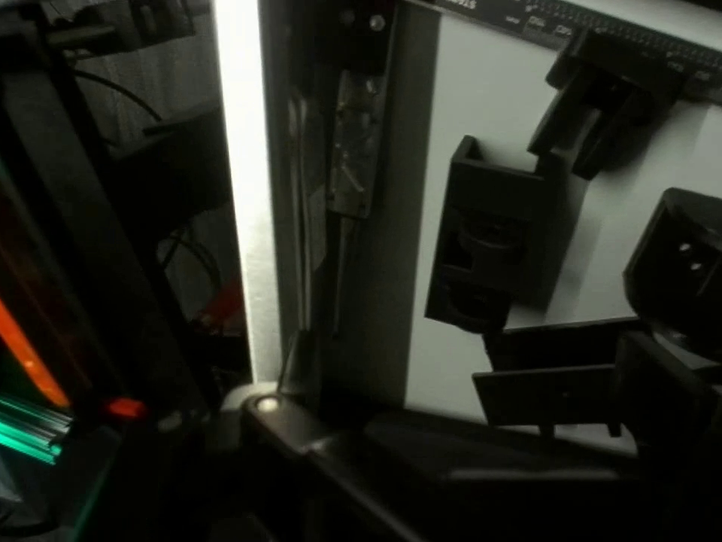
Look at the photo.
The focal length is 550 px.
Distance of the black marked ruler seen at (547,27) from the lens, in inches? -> about 7.8 in
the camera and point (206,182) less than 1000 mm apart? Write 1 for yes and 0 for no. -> 1
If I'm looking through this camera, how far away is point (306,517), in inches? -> about 3.9 in
